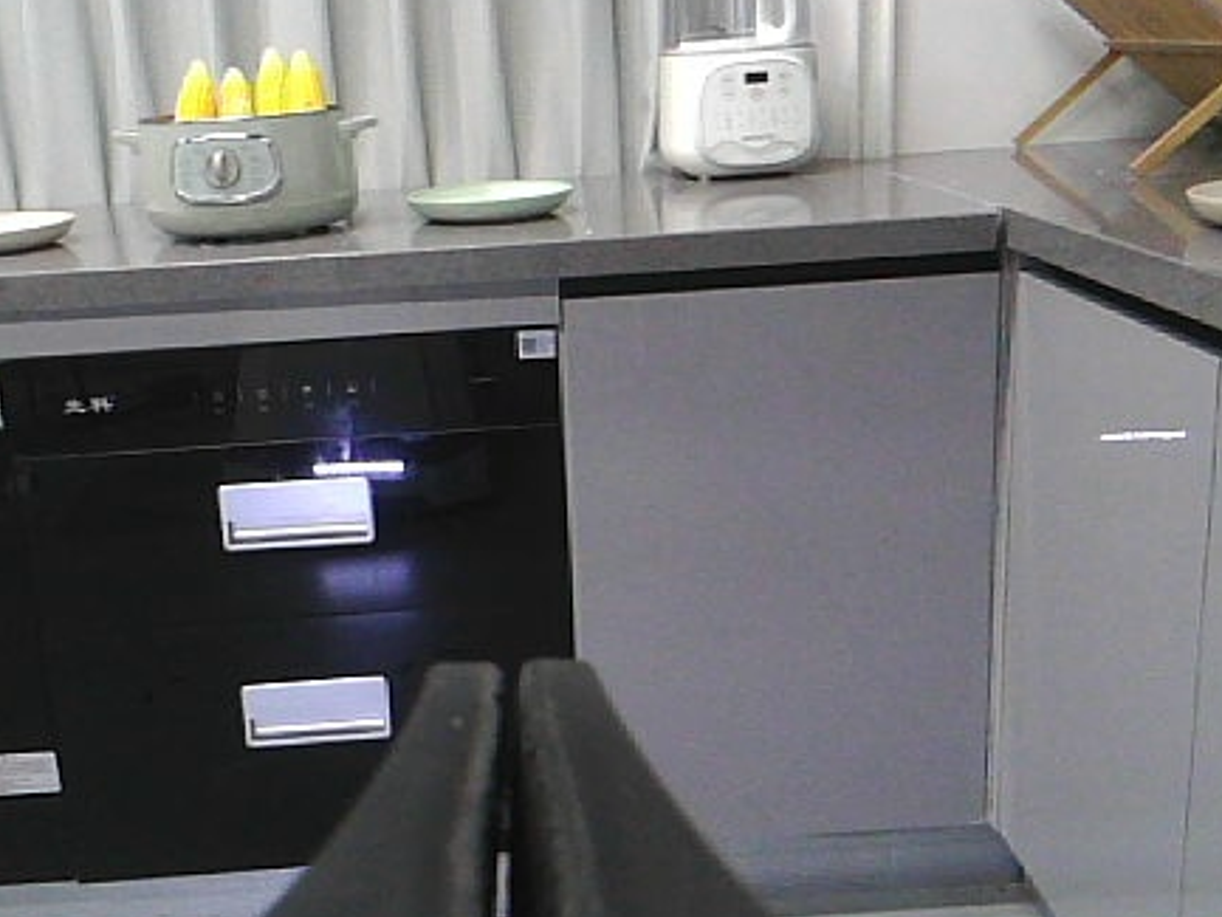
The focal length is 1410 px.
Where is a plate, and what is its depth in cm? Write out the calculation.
Pixel: (472, 204)
Opposite edges: (410, 201), (563, 201)
Apparent span = 563 - 410 = 153 px
Physical span ≈ 17.3 cm
Depth = focal length · physical span / apparent span = 1410 · 17.3 / 153 = 159.4 cm
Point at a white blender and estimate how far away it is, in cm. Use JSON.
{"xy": [735, 66], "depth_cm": 178.7}
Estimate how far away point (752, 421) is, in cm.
148.3
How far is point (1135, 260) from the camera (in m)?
1.15
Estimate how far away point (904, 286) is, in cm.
144.4
